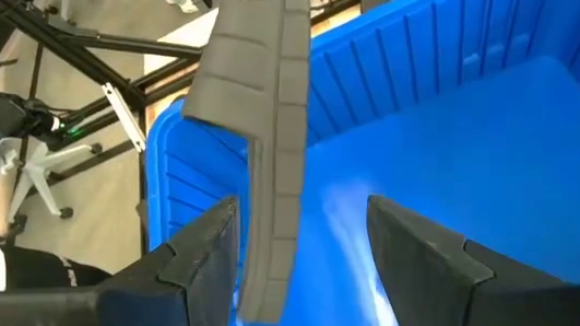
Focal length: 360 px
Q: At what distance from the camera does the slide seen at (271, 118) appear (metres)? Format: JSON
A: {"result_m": 0.192}
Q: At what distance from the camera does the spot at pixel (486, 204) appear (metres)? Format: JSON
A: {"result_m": 0.473}
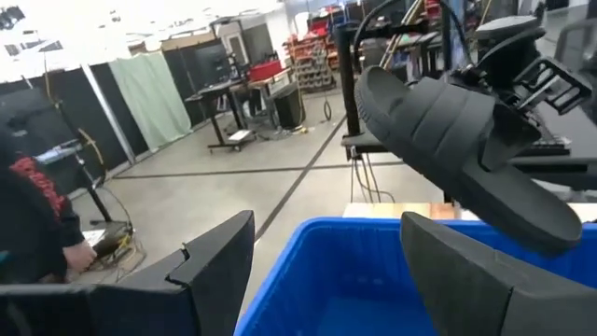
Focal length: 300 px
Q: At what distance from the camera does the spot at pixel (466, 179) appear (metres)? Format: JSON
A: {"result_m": 0.261}
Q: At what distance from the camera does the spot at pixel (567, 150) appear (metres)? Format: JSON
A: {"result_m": 0.816}
